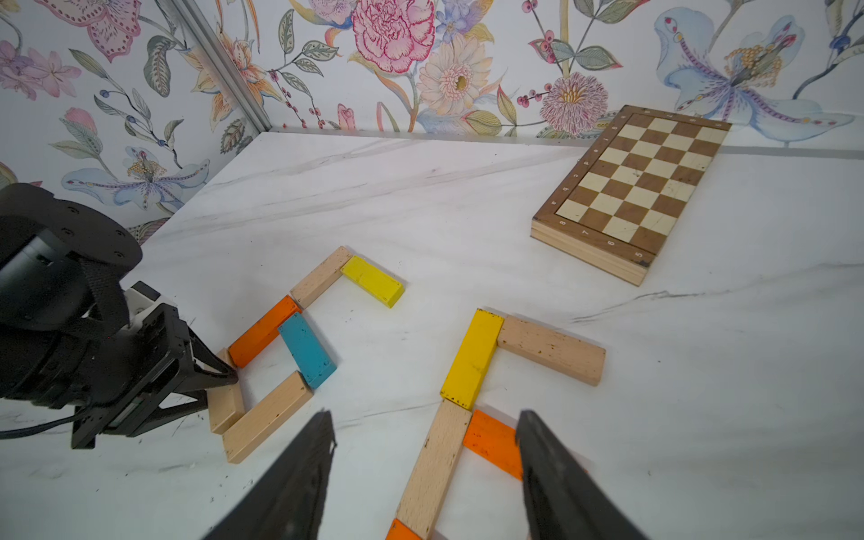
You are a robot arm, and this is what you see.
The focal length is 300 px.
The width of the yellow block at (x=469, y=368) is 3 cm.
The physical length of the yellow block at (x=469, y=368) comes to roughly 9 cm.
The camera sees the chequered board at (x=628, y=188) at a depth of 34 cm.
